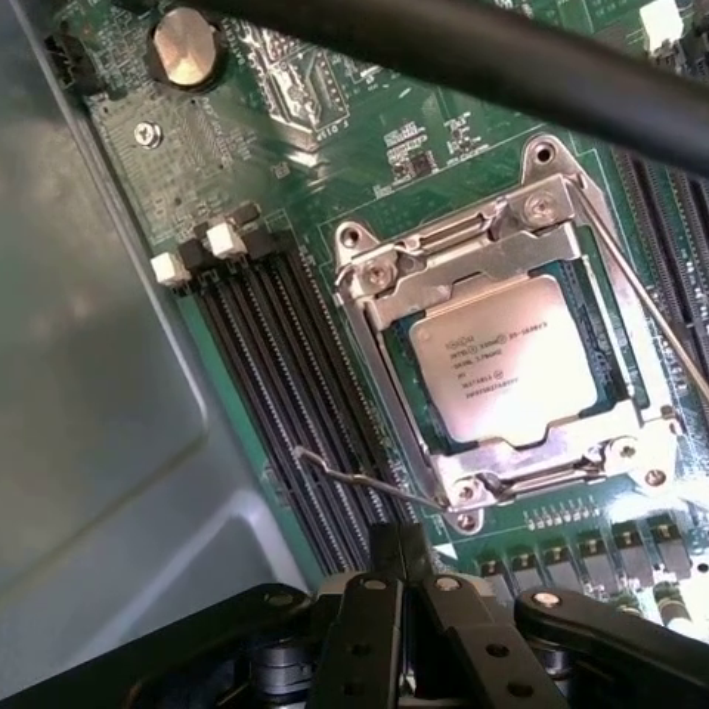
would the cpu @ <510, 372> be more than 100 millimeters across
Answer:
No
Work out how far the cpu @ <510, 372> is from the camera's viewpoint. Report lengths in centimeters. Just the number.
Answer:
15.8
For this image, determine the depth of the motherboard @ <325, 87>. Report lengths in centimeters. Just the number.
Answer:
15.9
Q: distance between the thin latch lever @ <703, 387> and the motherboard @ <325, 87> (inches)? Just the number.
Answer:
5.1
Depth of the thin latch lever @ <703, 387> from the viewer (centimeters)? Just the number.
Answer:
15.1
